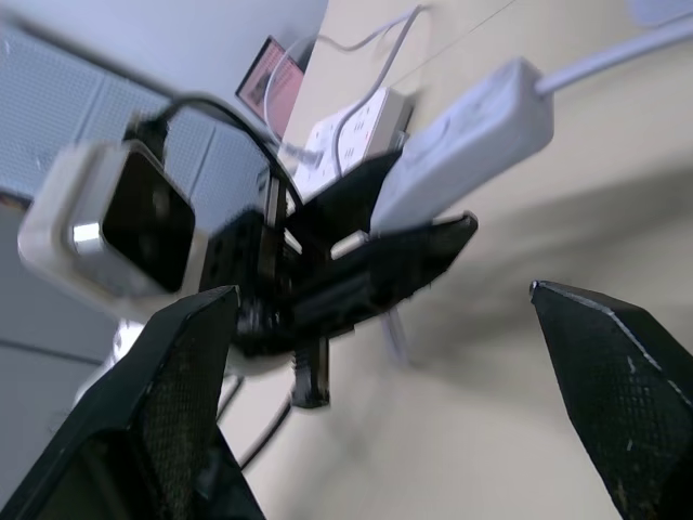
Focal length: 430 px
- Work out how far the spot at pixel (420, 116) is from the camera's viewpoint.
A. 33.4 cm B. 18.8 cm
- A
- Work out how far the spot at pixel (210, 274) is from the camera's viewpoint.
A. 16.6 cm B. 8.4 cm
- A
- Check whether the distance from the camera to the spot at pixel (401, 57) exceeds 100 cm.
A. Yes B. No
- B
